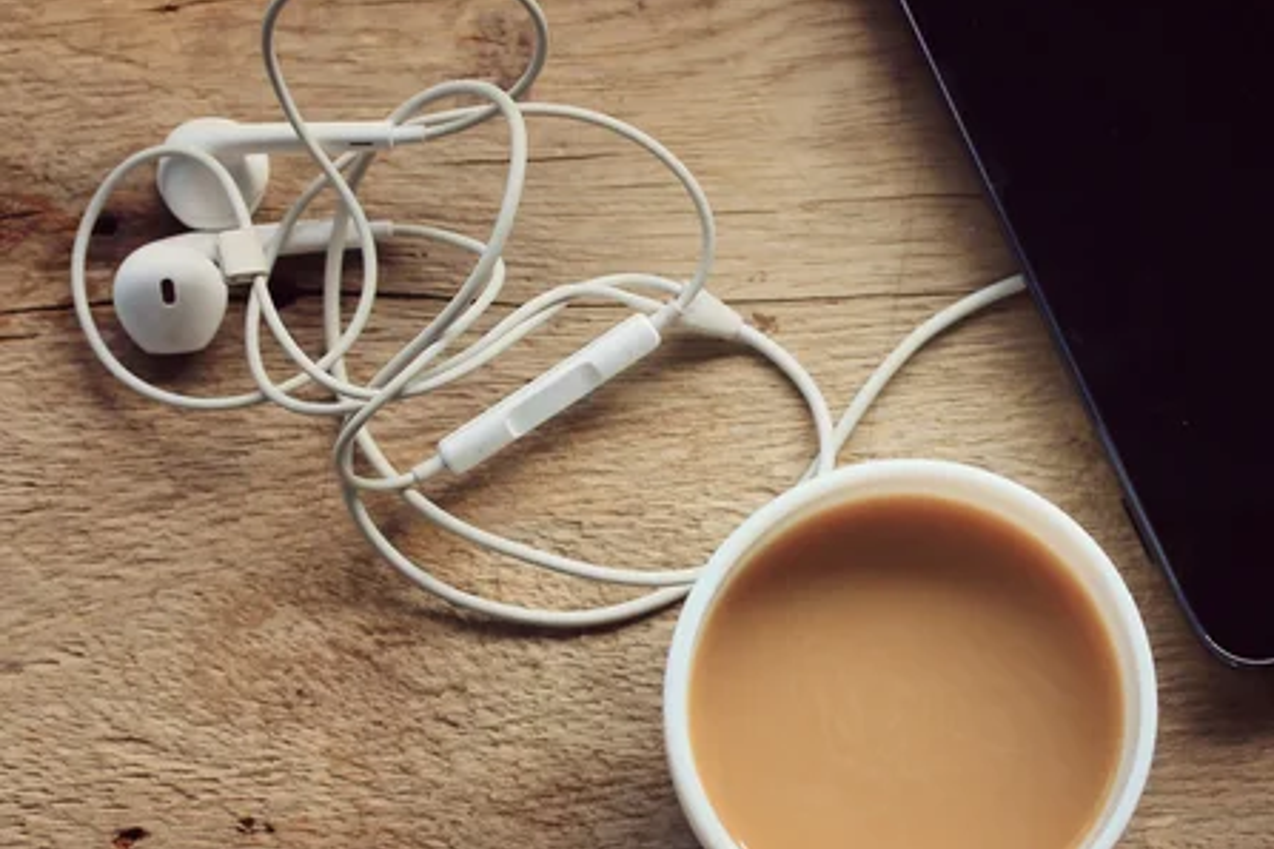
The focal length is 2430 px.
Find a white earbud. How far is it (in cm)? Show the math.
Location: (252, 160)
Edges: (158, 186), (423, 126)
Size in pixels = √((423 − 158)² + (186 − 126)²) = 272 px
Physical size ≈ 4.0 cm
Distance = focal length × physical size / size in pixels = 2430 × 4.0 / 272 = 35.7 cm
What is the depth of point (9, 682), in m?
0.36
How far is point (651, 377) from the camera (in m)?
0.37
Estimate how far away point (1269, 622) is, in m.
0.36
